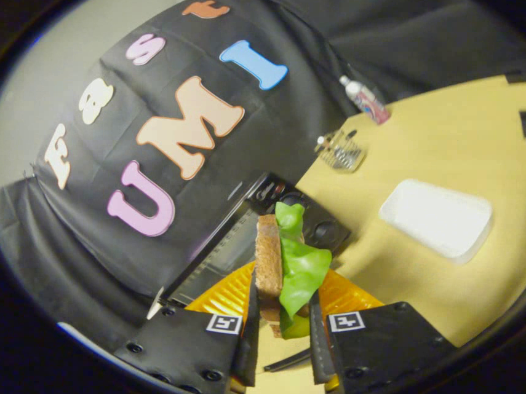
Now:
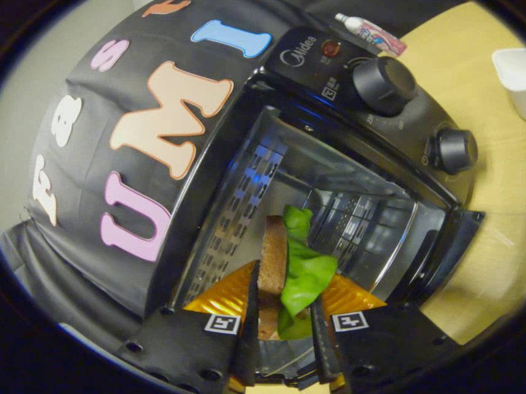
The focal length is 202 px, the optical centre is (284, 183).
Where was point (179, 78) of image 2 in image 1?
[203, 96]
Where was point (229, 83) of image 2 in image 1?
[241, 111]
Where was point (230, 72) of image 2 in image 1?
[245, 99]
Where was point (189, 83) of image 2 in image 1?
[209, 103]
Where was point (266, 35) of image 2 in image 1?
[284, 68]
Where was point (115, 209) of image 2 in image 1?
[128, 189]
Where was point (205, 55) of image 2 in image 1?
[227, 77]
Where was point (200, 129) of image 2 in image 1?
[211, 145]
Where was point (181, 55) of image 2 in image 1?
[208, 72]
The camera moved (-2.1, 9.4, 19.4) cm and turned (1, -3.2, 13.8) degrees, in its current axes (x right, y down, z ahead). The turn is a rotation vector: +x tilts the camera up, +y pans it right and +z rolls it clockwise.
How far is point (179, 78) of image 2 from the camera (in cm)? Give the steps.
In image 1: (203, 96)
Lens distortion: too large to triangulate
Depth ≈ 50.3 cm
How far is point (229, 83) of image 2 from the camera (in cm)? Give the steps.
In image 1: (241, 111)
Lens distortion: too large to triangulate
Depth ≈ 54.6 cm
